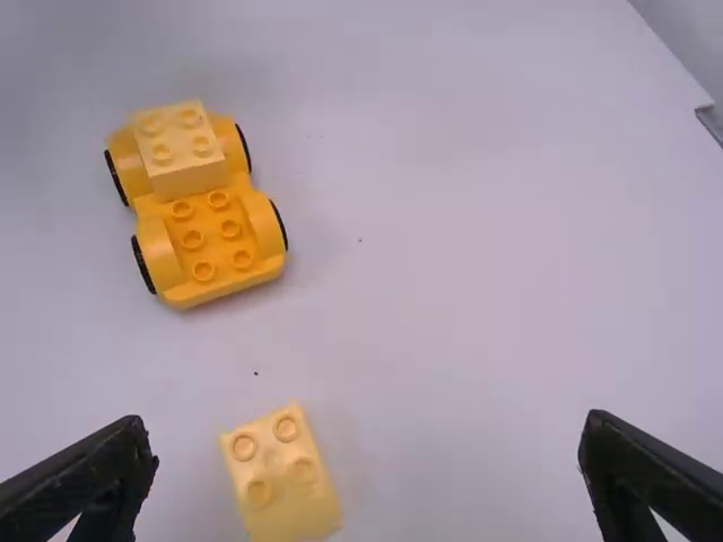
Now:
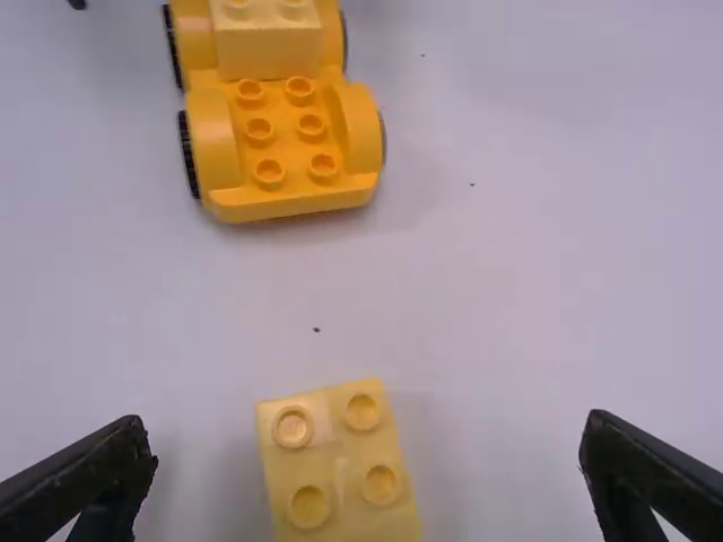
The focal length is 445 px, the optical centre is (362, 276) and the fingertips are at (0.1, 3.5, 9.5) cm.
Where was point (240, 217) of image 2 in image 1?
[188, 304]
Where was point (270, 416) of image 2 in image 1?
[227, 440]
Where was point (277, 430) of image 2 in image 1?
[233, 449]
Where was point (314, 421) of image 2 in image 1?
[256, 439]
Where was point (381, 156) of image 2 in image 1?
[283, 242]
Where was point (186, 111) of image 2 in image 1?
[136, 236]
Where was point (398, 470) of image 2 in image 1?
[312, 460]
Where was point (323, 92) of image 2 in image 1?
[235, 199]
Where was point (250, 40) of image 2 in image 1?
[175, 176]
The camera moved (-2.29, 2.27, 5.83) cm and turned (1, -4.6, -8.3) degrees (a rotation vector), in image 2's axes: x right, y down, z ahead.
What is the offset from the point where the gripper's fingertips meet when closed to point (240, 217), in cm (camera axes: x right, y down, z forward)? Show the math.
Match in image 1: (188, 304)
Lens distortion: small
With the camera's turn undone = (188, 304) rotated by (-1, 4.6, 8.3) degrees = (225, 289)
Parallax in y = 289 − 217 = 72 px
Pixels from centre = 289 − 276 = 13 px
Depth = (focal length × move down − pixels from centre × move ahead) ÷ parallax = (445 × 2.27 − 13 × 5.83) ÷ 72 = (1010.15 − 75.79) ÷ 72 = 934.36 ÷ 72 = 13.0 cm
Right of the camera = (x − centre x) × depth ÷ focal length = (240 − 362) × 13.0 ÷ 445 = -3.6 cm
Down from the camera = (y − centre y) × depth ÷ focal length = (217 − 276) × 13.0 ÷ 445 = -1.7 cm
From the fingertips = (right, down, depth) − fingertips = (-3.6, -1.7, 13.0) − (0.1, 3.5, 9.5) = (-3.7, -5.2, 3.5) cm
Between the fingers? no
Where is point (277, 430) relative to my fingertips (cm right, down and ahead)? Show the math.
Match in image 1: (233, 449)
Lens distortion: small, but the point shifts too little to triangulate reliably
Depth ≈ 9.9 cm
Right of the camera = (x − centre x) × depth ÷ focal length = (277 − 362) × 9.9 ÷ 445 = -1.9 cm
Down from the camera = (y − centre y) × depth ÷ focal length = (430 − 276) × 9.9 ÷ 445 = 3.4 cm
From the fingertips = (right, down, depth) − fingertips = (-1.9, 3.4, 9.9) − (0.1, 3.5, 9.5) = (-2.0, -0.1, 0.4) cm
Between the fingers? yes
